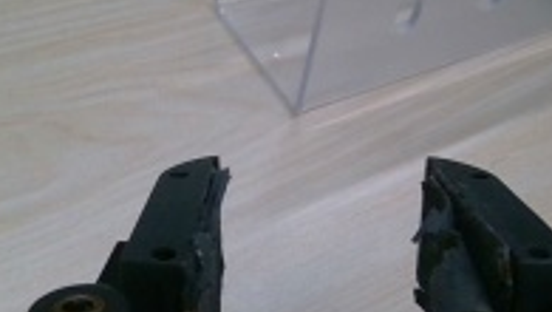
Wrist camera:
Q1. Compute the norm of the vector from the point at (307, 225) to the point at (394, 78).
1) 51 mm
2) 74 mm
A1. 2

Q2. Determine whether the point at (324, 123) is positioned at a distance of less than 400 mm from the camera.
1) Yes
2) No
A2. 1

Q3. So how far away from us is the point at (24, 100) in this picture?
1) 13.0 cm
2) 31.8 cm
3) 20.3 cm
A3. 3

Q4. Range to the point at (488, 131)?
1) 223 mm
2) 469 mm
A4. 1

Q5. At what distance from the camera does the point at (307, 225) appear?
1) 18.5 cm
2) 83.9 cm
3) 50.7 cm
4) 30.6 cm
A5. 1

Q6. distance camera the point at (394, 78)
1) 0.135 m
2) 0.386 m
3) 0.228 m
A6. 3

